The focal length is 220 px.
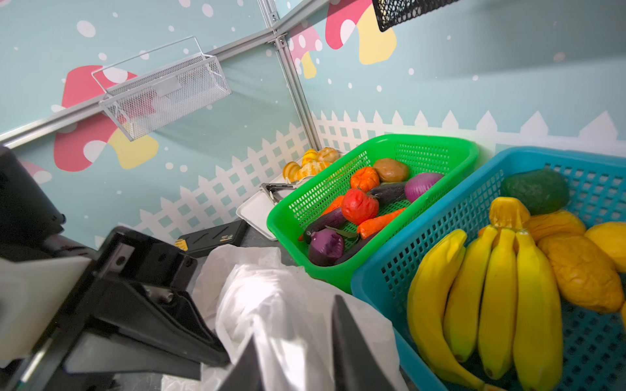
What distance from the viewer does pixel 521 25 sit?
0.29 metres

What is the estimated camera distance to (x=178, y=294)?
17.4 cm

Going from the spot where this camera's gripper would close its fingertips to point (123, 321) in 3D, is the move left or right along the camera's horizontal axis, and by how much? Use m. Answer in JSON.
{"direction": "left", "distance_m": 0.106}

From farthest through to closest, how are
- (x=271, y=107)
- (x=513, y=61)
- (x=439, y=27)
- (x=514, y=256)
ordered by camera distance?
(x=271, y=107), (x=439, y=27), (x=513, y=61), (x=514, y=256)

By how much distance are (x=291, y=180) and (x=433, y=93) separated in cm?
45.0

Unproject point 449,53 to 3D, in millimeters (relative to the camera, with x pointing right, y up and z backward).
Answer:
(239, 211, -368)

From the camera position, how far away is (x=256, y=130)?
76.1 cm

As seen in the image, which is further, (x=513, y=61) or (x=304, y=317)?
(x=513, y=61)

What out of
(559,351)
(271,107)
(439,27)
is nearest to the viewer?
(559,351)

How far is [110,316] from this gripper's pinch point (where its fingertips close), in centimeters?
12.0

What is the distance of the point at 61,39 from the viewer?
1.598 ft

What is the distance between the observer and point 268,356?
0.214 feet

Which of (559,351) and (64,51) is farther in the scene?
(64,51)

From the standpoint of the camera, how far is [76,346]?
0.12m

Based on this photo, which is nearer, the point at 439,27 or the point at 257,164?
the point at 439,27

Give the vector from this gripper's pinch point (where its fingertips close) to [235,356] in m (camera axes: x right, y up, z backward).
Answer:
(-0.035, -0.029, -0.015)

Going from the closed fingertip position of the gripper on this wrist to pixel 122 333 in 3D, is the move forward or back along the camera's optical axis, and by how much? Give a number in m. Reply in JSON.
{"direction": "forward", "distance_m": 0.035}

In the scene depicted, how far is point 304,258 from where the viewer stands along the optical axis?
326 millimetres

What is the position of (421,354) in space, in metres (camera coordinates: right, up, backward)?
(0.126, -0.173, -0.241)

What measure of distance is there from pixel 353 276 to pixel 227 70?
0.66m

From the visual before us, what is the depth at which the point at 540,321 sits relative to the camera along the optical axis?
8.99 inches

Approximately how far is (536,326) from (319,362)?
28.3 centimetres

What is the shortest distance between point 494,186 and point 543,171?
0.06m

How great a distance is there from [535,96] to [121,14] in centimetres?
84.4

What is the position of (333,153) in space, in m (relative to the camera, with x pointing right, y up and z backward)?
(0.085, 0.106, -0.741)

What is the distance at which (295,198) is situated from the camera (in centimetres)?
50.6

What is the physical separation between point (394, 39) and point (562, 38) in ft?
0.79
